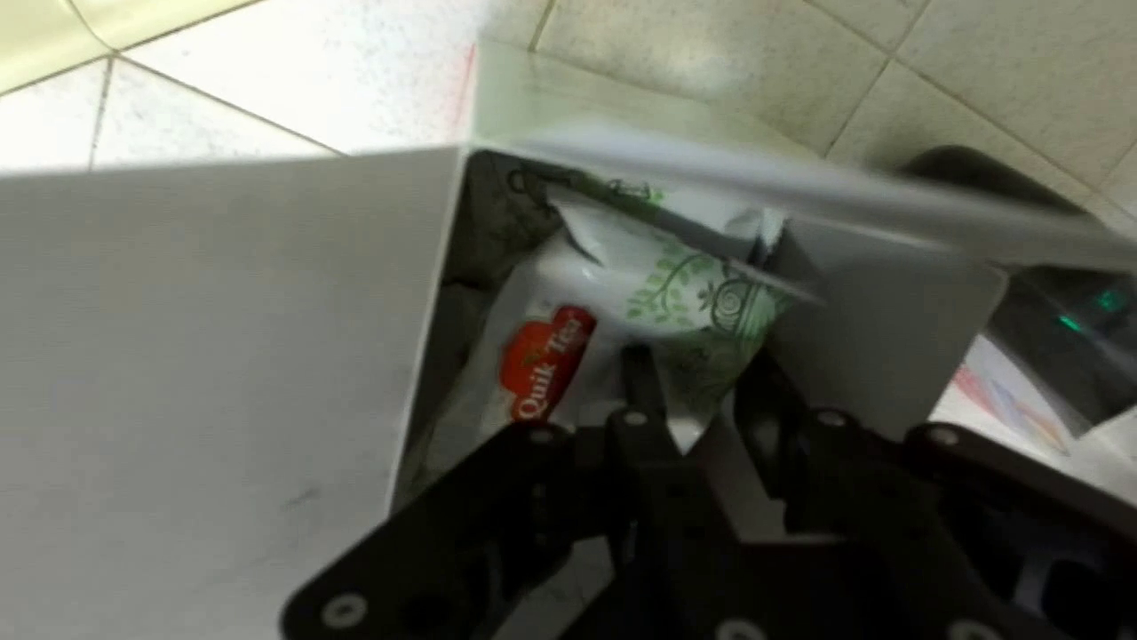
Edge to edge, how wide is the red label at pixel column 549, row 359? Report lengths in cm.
1.8 cm or so.
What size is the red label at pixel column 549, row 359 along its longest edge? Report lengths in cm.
That's around 2.9 cm.
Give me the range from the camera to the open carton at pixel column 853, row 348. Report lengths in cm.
Depth: 15.8 cm.
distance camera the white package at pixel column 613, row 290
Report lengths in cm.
I'd say 15.5 cm.
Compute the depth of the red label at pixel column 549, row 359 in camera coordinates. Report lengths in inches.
Depth: 6.0 in.
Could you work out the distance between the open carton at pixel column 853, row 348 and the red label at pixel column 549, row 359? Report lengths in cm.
I get 7.3 cm.
